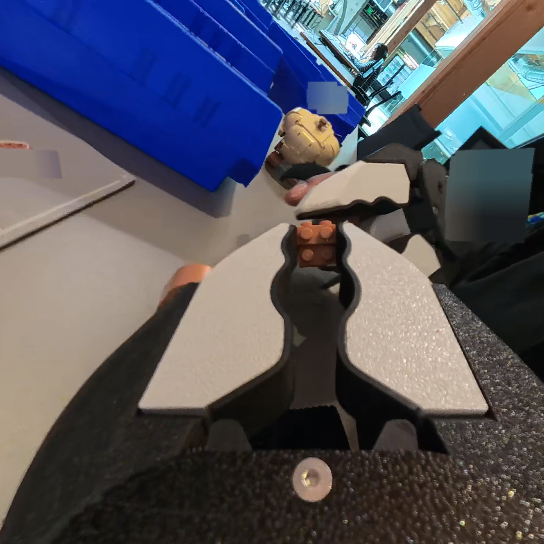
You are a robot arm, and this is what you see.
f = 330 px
**Question:** What distance is there between the surface at [197, 130] and the surface at [111, 105]? Give it in centimeters.
**Answer:** ~6.1 cm

**Question:** What distance is there between the surface at [516, 120] and the surface at [114, 18]? Give it in centimeters.
**Answer:** ~539.3 cm

**Question:** What distance is there between the surface at [229, 210] and the surface at [517, 301]? Give it in centimeters.
**Answer:** ~27.6 cm

**Question:** Does the surface at [229, 210] appear deeper in the image than the surface at [197, 130]?
**Answer:** Yep

**Question:** I'm trying to figure out if the surface at [114, 18] or the surface at [517, 301] is closer to the camera. Which?
**Answer:** The surface at [114, 18]

